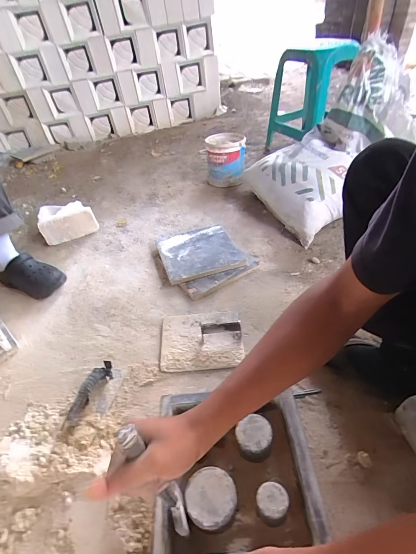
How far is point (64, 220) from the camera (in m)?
1.145
